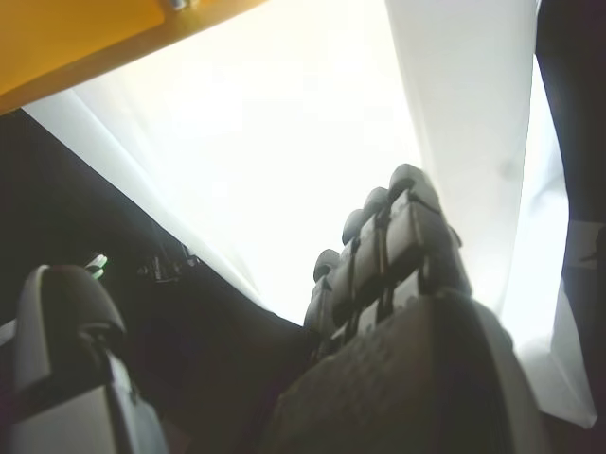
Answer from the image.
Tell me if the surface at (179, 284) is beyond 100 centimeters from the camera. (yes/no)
no
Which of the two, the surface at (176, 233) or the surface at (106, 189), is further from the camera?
the surface at (176, 233)
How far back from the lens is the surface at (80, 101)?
44.2 centimeters
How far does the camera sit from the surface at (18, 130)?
41.9 centimeters
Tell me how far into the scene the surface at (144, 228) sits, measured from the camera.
53.1 centimeters
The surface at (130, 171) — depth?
50.2 centimeters
